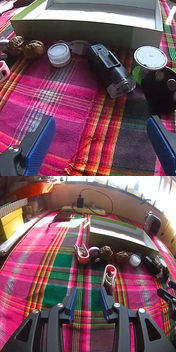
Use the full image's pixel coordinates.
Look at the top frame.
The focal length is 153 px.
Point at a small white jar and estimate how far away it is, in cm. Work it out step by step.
Position in the image: (59, 54)
Edges: (48, 57), (70, 52)
Size in pixels = sqrt((70 - 48)^2 + (57 - 52)^2) = 23 px
Actual size: about 2.7 cm
Depth = focal length * actual size / size in pixels = 153 * 2.7 / 23 = 18.0 cm
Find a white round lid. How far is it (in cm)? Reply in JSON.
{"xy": [150, 58], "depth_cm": 14.2}
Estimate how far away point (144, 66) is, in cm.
13.7
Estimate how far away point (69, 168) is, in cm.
10.7
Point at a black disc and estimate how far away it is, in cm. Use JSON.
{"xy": [166, 89], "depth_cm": 13.3}
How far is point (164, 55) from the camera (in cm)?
14.5
